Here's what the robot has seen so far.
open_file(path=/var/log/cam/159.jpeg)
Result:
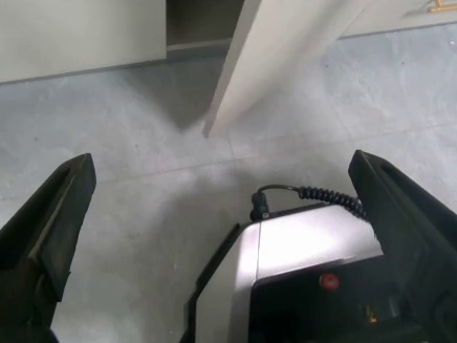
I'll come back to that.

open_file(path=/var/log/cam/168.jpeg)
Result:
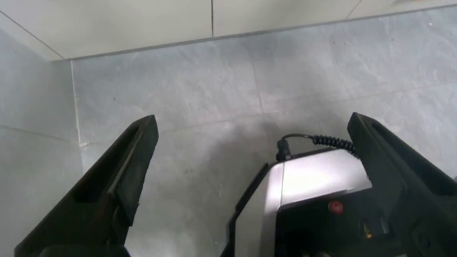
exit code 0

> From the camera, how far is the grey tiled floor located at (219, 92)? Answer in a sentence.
The image puts the grey tiled floor located at (219, 92) at a depth of 81.8 centimetres.
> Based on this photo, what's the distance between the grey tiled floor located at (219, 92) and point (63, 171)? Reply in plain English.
Straight-line distance, the grey tiled floor located at (219, 92) to point (63, 171): 48.5 centimetres.
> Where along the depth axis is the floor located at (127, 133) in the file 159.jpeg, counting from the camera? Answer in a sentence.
The floor located at (127, 133) in the file 159.jpeg is at a depth of 79.4 centimetres.
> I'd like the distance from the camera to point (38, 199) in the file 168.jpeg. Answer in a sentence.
The distance between the lens and point (38, 199) in the file 168.jpeg is 56.9 centimetres.
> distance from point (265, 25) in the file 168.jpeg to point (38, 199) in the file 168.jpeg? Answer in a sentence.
Point (38, 199) in the file 168.jpeg lies at a distance from point (265, 25) in the file 168.jpeg of about 72.8 centimetres.
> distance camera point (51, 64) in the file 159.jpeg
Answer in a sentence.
Point (51, 64) in the file 159.jpeg is at a depth of 68.6 centimetres.
